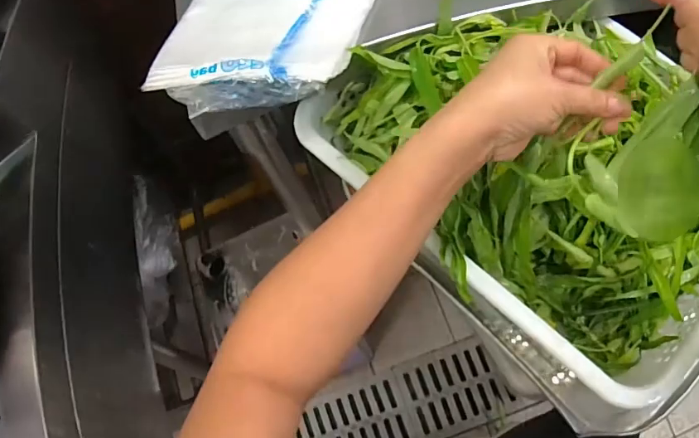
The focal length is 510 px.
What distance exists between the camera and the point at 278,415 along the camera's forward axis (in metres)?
0.287

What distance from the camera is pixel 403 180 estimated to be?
0.293 meters

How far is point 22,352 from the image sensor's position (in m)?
0.440

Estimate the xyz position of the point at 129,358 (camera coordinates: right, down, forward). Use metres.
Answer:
(-0.297, 0.169, 0.619)

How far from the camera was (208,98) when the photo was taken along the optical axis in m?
0.449

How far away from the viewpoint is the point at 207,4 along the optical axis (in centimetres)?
51.9

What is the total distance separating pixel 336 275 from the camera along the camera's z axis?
0.296 metres

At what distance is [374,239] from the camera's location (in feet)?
0.968

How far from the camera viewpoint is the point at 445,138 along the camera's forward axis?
0.288 m

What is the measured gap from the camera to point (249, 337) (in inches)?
11.78
